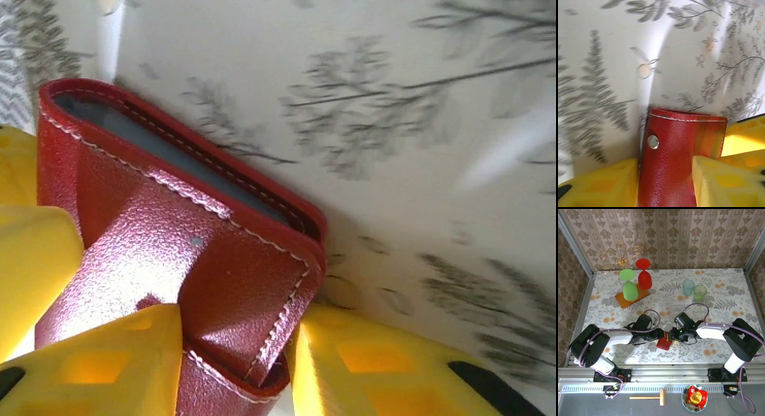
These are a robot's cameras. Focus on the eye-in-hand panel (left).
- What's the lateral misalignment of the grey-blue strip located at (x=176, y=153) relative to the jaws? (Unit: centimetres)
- left: 1.3 centimetres
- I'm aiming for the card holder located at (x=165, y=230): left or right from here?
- left
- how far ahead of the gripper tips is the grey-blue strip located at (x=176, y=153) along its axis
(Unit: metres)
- roughly 0.016 metres
